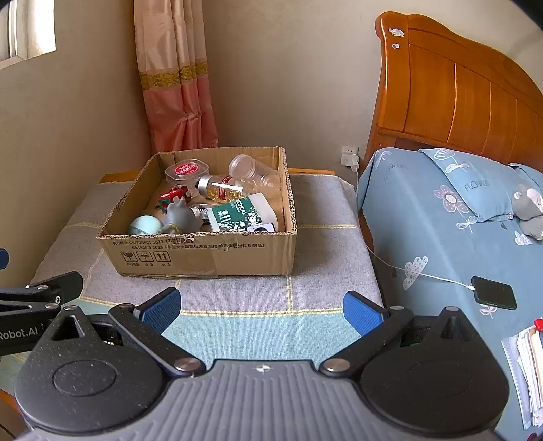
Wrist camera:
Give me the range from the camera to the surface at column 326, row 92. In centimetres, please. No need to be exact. 95 cm
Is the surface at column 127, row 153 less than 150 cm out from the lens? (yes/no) Yes
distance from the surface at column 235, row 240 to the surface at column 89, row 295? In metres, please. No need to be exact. 0.23 m
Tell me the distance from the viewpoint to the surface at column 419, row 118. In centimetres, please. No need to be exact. 80 cm
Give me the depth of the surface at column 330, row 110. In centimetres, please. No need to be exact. 100 cm
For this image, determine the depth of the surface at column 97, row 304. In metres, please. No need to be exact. 0.28 m
